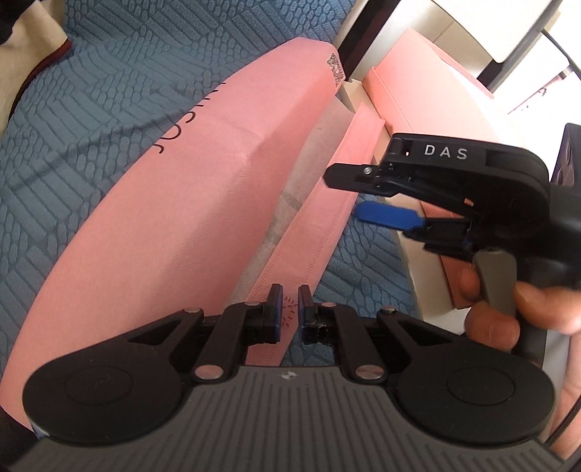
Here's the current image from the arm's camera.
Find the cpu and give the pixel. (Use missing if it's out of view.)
missing
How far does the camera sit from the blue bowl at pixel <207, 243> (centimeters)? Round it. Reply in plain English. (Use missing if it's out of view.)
missing
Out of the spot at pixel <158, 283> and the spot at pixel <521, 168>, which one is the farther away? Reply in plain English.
The spot at pixel <158, 283> is the more distant one.
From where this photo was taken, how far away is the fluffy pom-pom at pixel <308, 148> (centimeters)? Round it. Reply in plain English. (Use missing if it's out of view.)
missing
